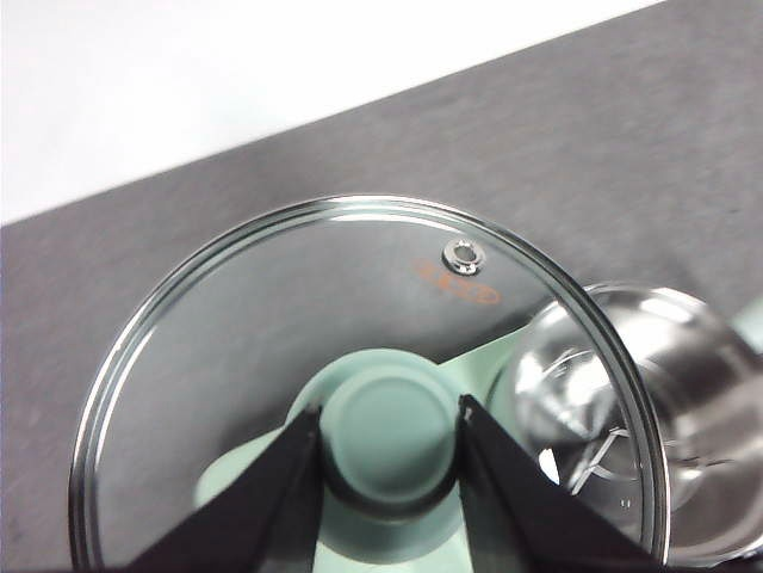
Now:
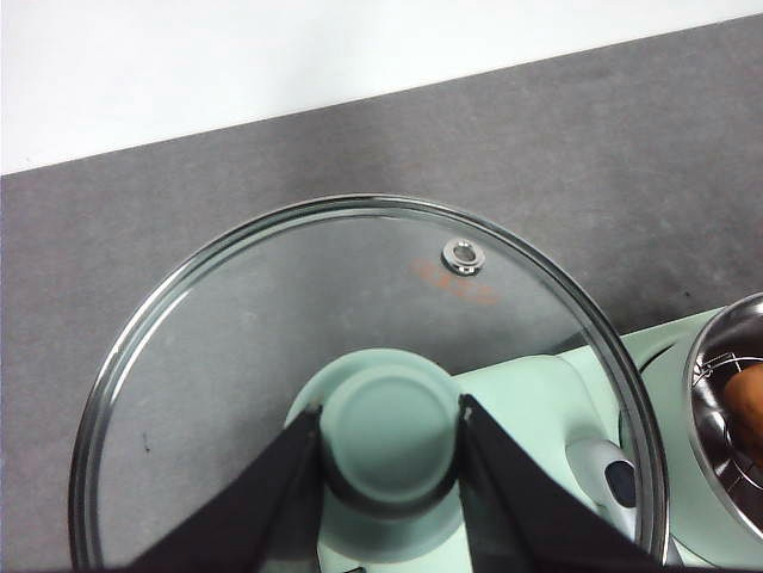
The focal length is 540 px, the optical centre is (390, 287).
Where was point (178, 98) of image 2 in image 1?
[21, 175]
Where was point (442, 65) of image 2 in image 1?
[296, 108]
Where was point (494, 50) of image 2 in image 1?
[344, 88]
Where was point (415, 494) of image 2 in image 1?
moved
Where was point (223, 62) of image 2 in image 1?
[60, 134]
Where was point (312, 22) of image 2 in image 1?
[145, 84]
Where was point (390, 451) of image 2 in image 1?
moved
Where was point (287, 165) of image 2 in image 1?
[149, 225]
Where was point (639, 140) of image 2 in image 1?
[492, 156]
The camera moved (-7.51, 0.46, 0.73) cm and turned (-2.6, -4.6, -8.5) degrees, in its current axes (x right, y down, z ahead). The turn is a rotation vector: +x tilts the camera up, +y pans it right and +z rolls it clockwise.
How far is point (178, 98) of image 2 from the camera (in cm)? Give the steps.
Match in image 1: (21, 175)
Lens distortion: small
Without the rotation = (21, 175) rotated by (2.6, 4.6, 8.5) degrees = (98, 107)
Disparity in x = 98 - 178 = -80 px
Pixels from centre = 98 - 390 = -292 px
Depth = (focal length * move right - pixels from centre * move ahead) / disparity = (540 * (-7.51) - (-292) * 0.73) / (-80) = (-4055.4 - (-213.16)) / (-80) = -3842.24 / (-80) = 48.0 cm
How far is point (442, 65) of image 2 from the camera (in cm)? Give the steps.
Match in image 1: (296, 108)
Lens distortion: small
Without the rotation = (296, 108) rotated by (2.6, 4.6, 8.5) degrees = (368, 73)
Disparity in x = 368 - 442 = -74 px
Pixels from centre = 368 - 390 = -22 px
Depth = (focal length * move right - pixels from centre * move ahead) / disparity = (540 * (-7.51) - (-22) * 0.73) / (-74) = (-4055.4 - (-16.06)) / (-74) = -4039.34 / (-74) = 54.6 cm
